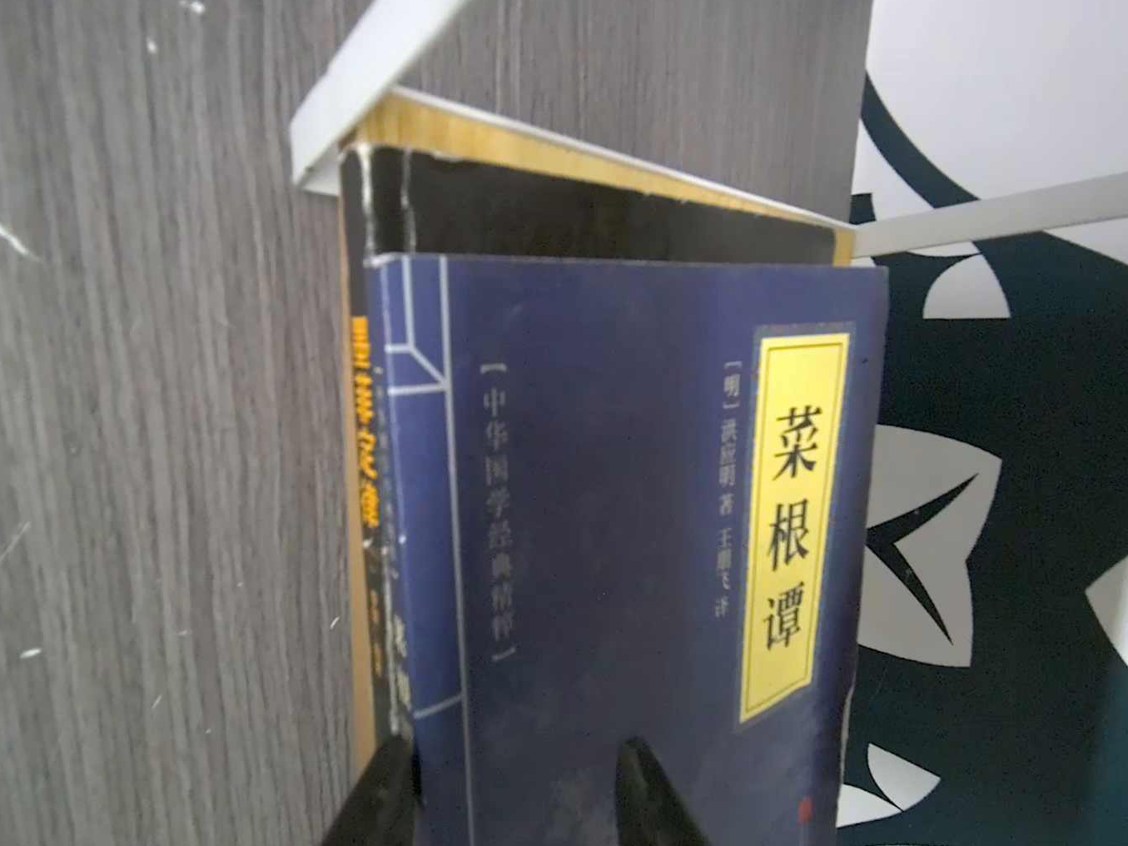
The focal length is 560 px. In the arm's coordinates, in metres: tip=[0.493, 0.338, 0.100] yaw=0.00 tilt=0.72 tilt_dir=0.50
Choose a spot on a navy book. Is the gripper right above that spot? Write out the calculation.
Navy book: at (628, 505)
Where the gripper would land: (498, 746)
Gap right in the image ≈ 0.029 m
Gap up in the image ≈ 0.037 m
Image right, in the arm's axes = (cos(yaw), sin(yaw)) = (cos(0.00), sin(0.00)) = (1.000, 0.000)
Image up, in the arm's axes = (-sin(yaw), cos(yaw)) = (0.000, 1.000)
Move = gap right × image right + gap up × image up = 0.029 × (1.000, 0.000) + 0.037 × (0.000, 1.000) = (0.029, 0.037) m
Target = tip + move = (0.493, 0.338) + (0.029, 0.037) = (0.522, 0.375) m
Distance to move = √(0.029² + 0.037²) = 0.047 m
Lined up (within 0.02 m)? 0.047 ≥ 0.02, so no
